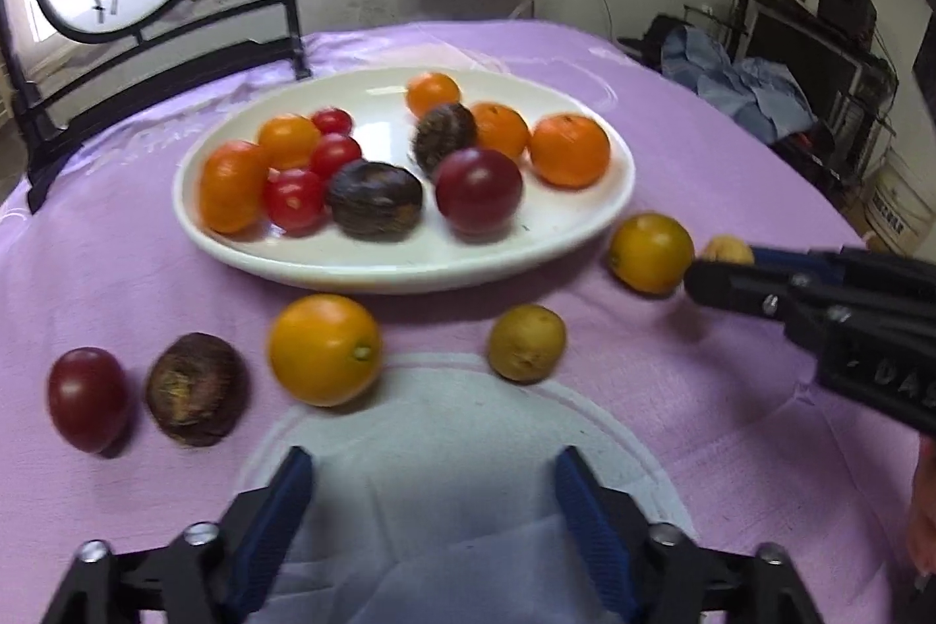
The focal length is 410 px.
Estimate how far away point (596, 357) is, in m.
0.15
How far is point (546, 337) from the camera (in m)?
0.13
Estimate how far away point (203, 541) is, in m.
0.07
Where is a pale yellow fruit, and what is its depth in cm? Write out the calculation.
Position in the image: (528, 337)
Endpoints: (508, 379), (544, 308)
Size in pixels = sqrt((544 - 508)^2 + (379 - 308)^2) = 80 px
Real size: about 2.7 cm
Depth = focal length * real size / size in pixels = 410 * 2.7 / 80 = 13.8 cm
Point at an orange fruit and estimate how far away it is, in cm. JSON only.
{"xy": [326, 343], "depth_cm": 11.6}
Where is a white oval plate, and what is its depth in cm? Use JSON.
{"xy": [554, 221], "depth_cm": 18.4}
